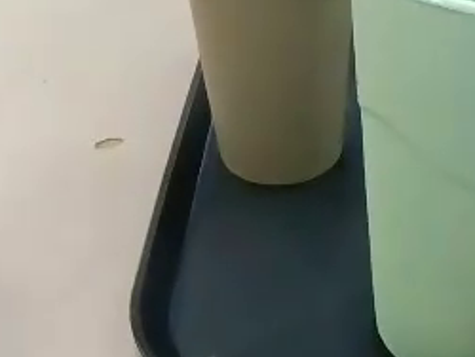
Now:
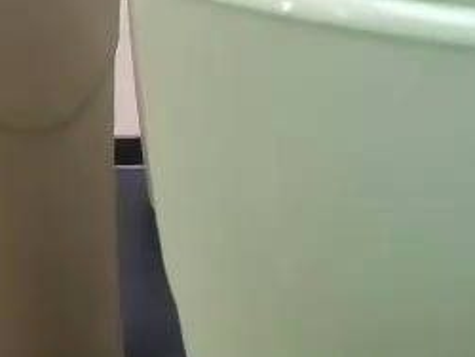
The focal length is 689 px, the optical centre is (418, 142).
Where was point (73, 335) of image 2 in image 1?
[310, 117]
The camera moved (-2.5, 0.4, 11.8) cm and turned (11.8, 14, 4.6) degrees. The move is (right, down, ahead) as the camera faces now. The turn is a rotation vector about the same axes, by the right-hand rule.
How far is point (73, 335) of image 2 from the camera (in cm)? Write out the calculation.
In image 1: (310, 117)
Lens distortion: too large to triangulate
Depth ≈ 17.3 cm
